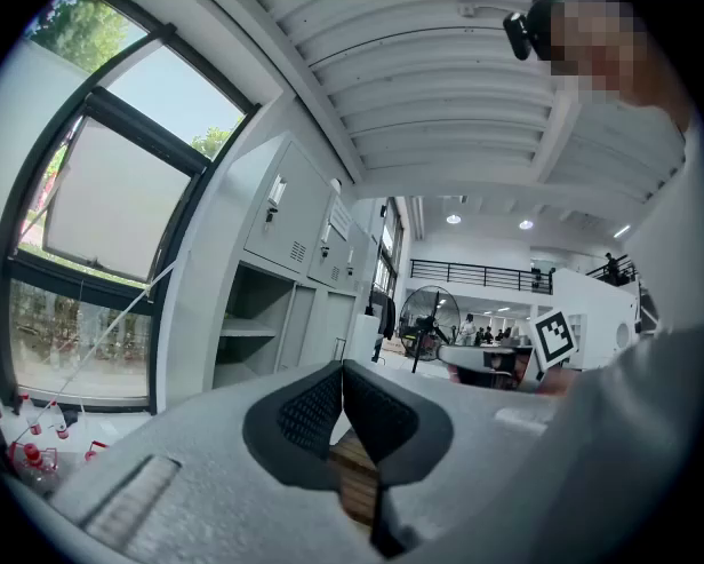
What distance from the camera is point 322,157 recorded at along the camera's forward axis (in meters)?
1.342

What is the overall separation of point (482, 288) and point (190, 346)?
7.237 m

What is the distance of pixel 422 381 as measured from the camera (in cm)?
7.6

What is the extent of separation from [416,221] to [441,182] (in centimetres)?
465.4

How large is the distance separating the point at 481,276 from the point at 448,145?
18.930ft

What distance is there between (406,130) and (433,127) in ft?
0.833

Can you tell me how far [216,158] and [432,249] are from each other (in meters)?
6.765

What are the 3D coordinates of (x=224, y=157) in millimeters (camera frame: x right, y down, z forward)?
(-784, -770, 764)

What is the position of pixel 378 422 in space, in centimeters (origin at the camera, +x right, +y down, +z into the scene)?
(1.4, 6.9, 7.2)

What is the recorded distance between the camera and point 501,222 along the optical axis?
14.493 ft

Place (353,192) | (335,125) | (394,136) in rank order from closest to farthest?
(335,125) → (394,136) → (353,192)

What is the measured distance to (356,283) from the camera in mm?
1135

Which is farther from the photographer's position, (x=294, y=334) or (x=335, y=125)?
(x=335, y=125)

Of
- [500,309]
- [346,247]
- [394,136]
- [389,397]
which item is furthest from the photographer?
[500,309]

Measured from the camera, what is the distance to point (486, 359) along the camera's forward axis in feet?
0.612

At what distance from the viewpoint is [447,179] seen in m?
1.438

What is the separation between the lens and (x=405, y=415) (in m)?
0.059

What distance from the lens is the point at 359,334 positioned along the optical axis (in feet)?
4.191

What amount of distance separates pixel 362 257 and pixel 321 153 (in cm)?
105.5

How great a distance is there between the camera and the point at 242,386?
6.5 centimetres

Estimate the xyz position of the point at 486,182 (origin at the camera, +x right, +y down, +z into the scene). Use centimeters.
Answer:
(127.0, -91.8, 125.1)

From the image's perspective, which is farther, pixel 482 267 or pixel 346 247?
pixel 482 267

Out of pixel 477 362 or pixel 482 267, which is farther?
pixel 482 267
